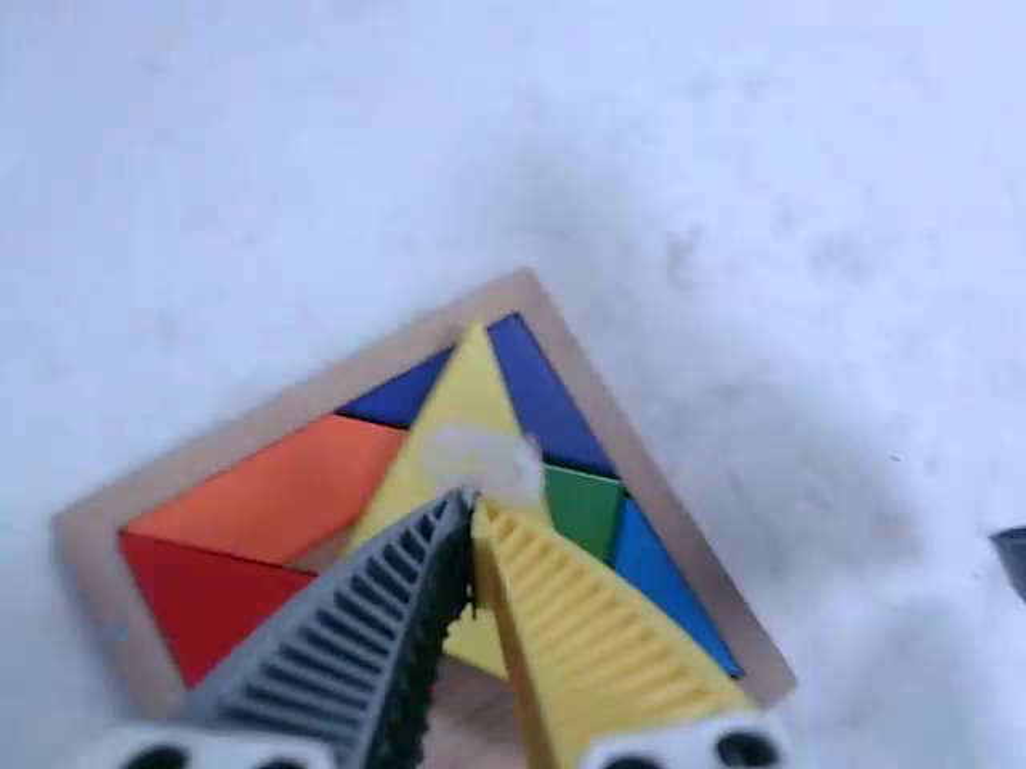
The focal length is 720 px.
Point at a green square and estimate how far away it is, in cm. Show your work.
Pixel: (582, 500)
Endpoints: (548, 508), (616, 519)
Apparent size = √((616 - 548)² + (519 - 508)²) = 69 px
Physical size ≈ 1.6 cm
Distance from the camera = focal length · physical size / apparent size = 720 · 1.6 / 69 = 16.7 cm
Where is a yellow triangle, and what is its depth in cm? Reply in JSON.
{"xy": [468, 396], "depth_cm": 17.0}
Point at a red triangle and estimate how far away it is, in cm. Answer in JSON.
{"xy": [209, 599], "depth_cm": 15.4}
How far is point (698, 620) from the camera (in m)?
0.17
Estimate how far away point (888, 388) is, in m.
0.20
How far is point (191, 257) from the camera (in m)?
0.18
